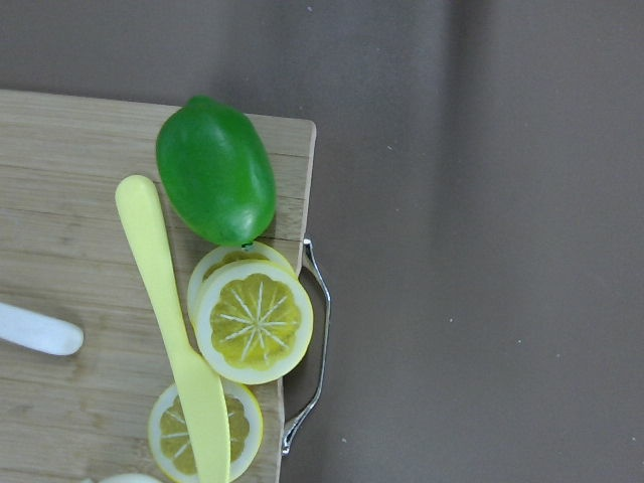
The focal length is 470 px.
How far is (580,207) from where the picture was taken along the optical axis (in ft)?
0.847

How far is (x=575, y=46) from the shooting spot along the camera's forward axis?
0.857 feet

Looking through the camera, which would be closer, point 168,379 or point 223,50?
point 168,379

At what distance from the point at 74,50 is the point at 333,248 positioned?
185mm

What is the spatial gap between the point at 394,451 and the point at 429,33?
0.233 metres

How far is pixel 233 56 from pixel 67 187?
11.5cm

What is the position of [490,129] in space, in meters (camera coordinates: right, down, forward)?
(0.093, -0.062, 0.260)

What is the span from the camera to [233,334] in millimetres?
226

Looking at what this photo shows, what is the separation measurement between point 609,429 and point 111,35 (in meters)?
0.355

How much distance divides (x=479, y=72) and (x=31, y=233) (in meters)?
0.260

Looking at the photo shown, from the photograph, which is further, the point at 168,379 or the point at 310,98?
the point at 310,98

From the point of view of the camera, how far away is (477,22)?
26.2cm

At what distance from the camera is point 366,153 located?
26.0 centimetres

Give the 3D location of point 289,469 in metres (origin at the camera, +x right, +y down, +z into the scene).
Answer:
(-0.019, 0.126, 0.255)

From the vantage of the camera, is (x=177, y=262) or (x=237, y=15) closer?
(x=177, y=262)

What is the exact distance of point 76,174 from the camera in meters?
0.249

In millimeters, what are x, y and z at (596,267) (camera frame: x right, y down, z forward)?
(151, 15, 257)

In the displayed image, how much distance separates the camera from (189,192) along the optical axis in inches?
7.95

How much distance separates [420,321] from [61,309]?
0.192 m

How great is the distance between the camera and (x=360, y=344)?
10.11 inches

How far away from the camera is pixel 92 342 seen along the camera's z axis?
9.58 inches
